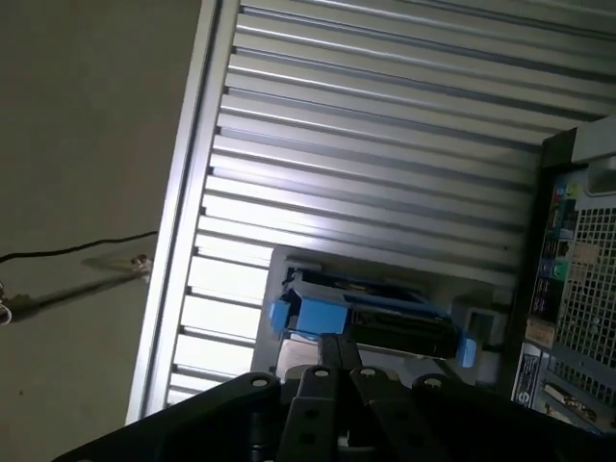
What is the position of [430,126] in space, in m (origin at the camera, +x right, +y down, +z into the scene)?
(0.118, -0.106, 0.367)

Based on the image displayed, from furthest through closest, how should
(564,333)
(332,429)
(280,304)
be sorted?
(564,333), (280,304), (332,429)

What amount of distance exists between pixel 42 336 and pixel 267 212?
3.780 ft

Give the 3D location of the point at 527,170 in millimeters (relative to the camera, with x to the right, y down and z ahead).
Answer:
(212, -63, 366)

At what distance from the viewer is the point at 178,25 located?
113.8 cm

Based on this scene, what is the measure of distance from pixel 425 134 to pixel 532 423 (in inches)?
12.59

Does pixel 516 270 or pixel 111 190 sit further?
pixel 111 190

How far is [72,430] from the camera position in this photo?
1.16m

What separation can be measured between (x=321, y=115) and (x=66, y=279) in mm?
1112

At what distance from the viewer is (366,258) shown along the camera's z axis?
14.58 inches

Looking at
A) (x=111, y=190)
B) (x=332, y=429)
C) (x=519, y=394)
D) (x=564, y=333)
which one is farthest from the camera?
(x=111, y=190)

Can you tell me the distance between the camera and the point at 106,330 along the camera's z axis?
1.15 m

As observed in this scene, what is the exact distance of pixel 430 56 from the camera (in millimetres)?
365

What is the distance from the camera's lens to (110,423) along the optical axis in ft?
3.78

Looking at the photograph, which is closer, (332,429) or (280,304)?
(332,429)

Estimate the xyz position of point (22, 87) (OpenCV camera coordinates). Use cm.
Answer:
(-87.7, -45.5, 115.3)

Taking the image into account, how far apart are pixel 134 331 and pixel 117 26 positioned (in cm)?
92.9

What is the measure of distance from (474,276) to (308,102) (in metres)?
0.23

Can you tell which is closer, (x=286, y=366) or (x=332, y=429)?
(x=332, y=429)

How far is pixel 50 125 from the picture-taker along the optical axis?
115.2cm

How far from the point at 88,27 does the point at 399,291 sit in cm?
130.4

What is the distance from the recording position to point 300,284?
25.7 cm

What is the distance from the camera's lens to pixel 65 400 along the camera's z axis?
1.15 meters
